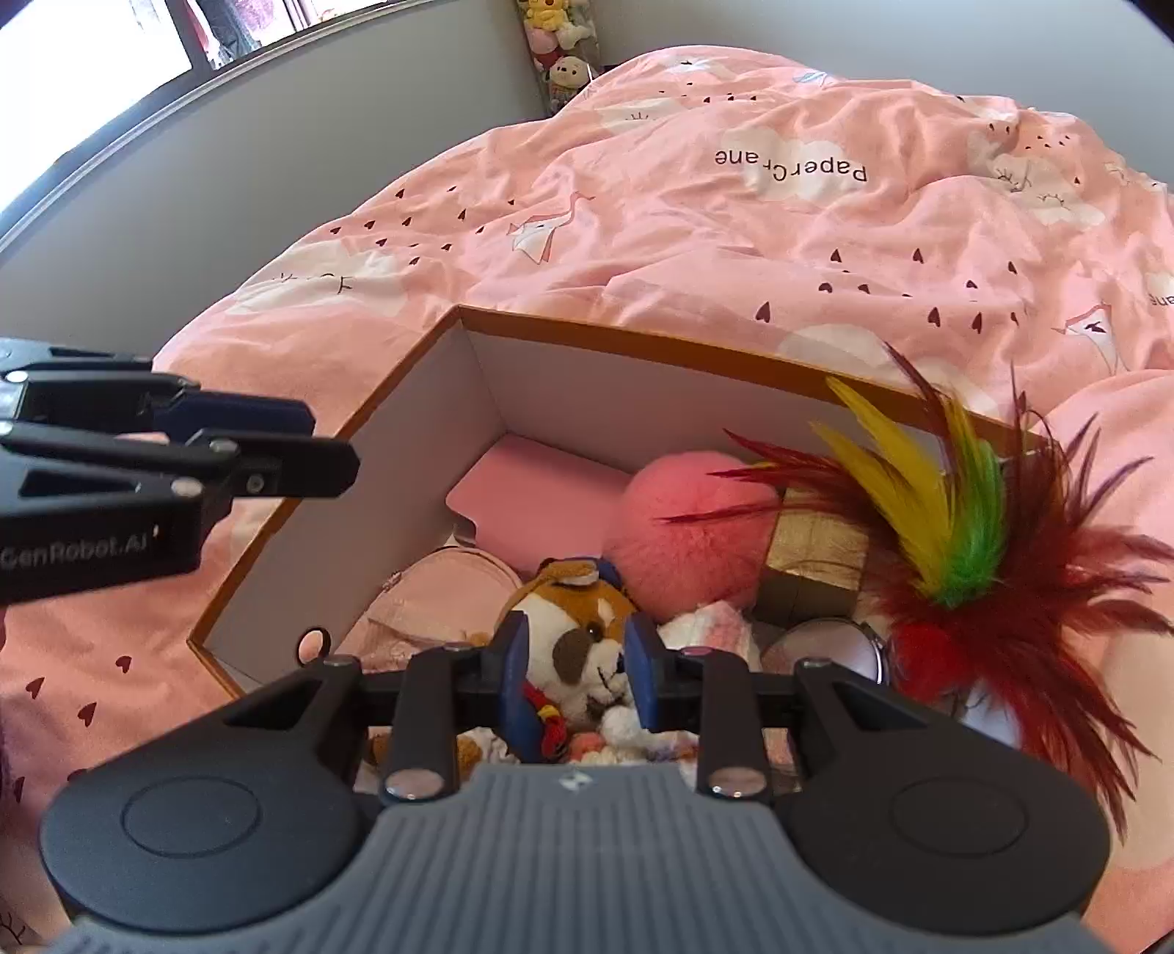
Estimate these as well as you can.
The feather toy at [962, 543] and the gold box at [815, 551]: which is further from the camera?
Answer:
The more distant is the gold box.
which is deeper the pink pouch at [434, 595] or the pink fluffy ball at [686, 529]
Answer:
The pink pouch is the farther one.
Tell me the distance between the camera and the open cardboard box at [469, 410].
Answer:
Its depth is about 31.6 cm.
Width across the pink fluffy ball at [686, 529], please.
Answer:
About 6.9 cm.
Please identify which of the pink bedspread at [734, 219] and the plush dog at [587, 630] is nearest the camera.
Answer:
The closer one is the plush dog.
